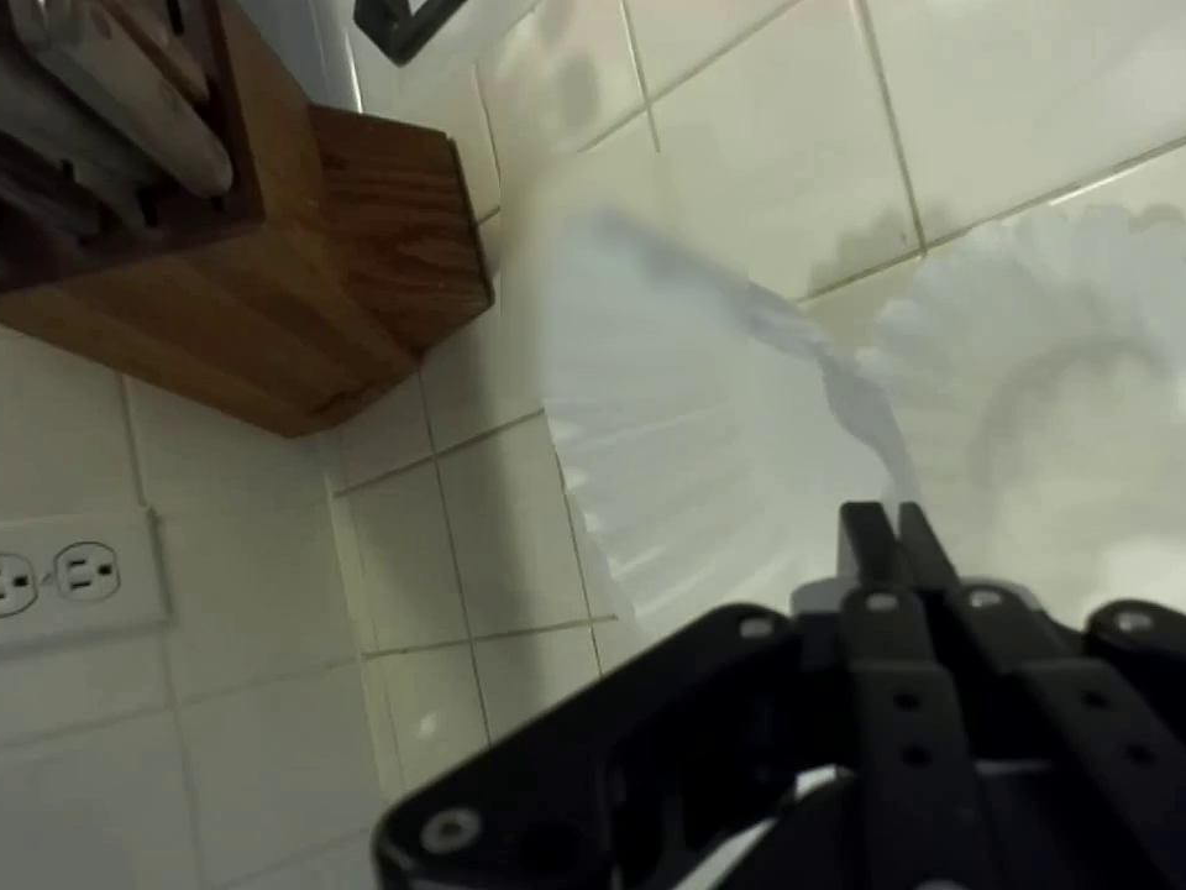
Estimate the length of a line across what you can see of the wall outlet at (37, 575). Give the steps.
Actual span: about 7.4 cm
Opposite edges: (30, 520), (47, 647)
Span in the image = sqrt((47 - 30)^2 + (647 - 520)^2) = 128 px
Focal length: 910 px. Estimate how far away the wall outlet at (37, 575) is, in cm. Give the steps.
Depth = focal length * actual span / span in the image = 910 * 7.4 / 128 = 52.6 cm
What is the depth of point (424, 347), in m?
0.545
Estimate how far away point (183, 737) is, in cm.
55.7
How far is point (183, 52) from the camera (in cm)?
33.5
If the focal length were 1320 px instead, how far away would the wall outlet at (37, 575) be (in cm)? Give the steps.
Depth = focal length * actual span / span in the image = 1320 * 7.4 / 128 = 76.3 cm
